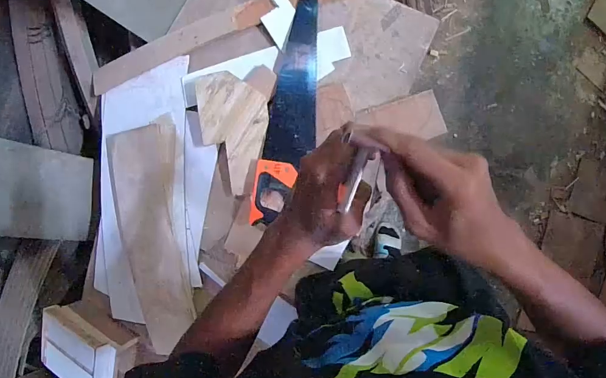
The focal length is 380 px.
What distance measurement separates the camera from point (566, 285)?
27.7cm

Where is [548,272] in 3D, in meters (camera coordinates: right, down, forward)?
(0.211, 0.082, 0.274)

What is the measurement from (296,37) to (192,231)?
431 millimetres

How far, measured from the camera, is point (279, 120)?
0.690 metres

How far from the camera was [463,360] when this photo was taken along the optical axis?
0.279 m

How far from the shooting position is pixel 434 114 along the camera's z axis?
0.656 metres

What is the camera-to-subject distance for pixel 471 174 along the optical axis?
23.0cm

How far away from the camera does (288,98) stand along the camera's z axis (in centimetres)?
69.1

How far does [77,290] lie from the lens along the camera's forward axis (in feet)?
2.544

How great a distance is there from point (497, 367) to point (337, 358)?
5.60 inches

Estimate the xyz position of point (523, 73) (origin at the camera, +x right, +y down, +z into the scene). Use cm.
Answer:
(88.9, -46.2, 127.8)

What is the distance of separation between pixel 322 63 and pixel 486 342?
1.851ft

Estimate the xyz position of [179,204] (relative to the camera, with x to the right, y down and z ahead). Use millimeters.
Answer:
(-245, 35, 714)

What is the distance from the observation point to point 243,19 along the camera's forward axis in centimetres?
71.0

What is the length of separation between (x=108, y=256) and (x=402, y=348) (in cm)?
64.1

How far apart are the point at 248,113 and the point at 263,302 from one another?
16.28 inches

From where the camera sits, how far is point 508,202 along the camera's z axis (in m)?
1.321
